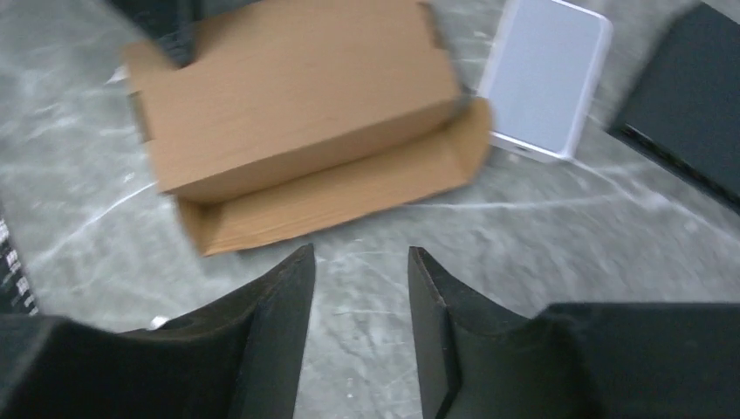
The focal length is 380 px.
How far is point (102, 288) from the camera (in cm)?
26.0
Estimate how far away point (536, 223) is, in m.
0.270
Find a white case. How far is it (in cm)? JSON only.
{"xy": [553, 37], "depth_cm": 25.3}
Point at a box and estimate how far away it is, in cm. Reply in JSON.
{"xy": [301, 135], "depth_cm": 21.5}
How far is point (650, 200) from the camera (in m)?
0.273
